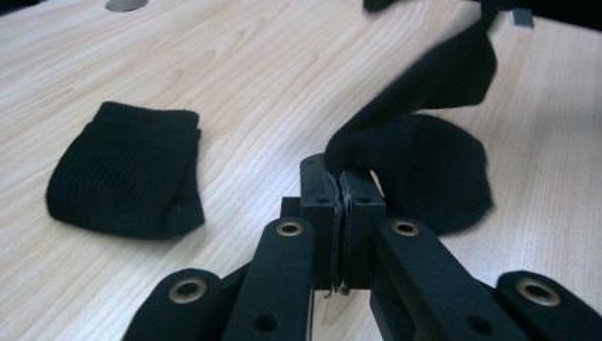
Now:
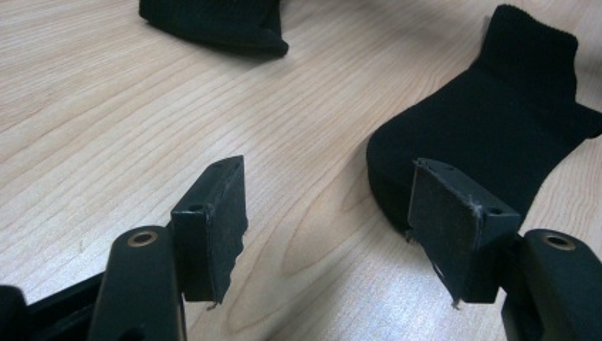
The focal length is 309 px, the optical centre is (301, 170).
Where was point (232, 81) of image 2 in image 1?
[149, 274]
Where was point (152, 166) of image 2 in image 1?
out of view
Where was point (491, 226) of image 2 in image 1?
on the gripper
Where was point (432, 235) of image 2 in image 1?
on the gripper
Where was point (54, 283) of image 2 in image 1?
out of view
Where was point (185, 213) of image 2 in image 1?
on the gripper
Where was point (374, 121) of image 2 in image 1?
hidden
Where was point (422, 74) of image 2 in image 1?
hidden
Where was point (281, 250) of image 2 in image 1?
out of view
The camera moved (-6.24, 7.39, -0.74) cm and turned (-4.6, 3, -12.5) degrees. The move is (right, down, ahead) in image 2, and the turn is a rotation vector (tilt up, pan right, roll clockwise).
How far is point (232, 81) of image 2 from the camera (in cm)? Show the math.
In image 1: (149, 274)
Lens distortion: small
With the camera's turn undone = (149, 274) rotated by (4.6, -3, 12.5) degrees = (115, 213)
Shift in y = 213 - 81 = 132 px
Pixels from centre = 213 - 170 = 43 px
Depth = (focal length * move down - pixels from centre * move ahead) / shift = (309 * 7.39 - 43 * (-0.74)) / 132 = (2283.51 - (-31.82)) / 132 = 2315.33 / 132 = 17.5 cm
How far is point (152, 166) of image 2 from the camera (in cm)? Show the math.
In image 1: out of view, so can't triangulate
Depth: about 13.7 cm
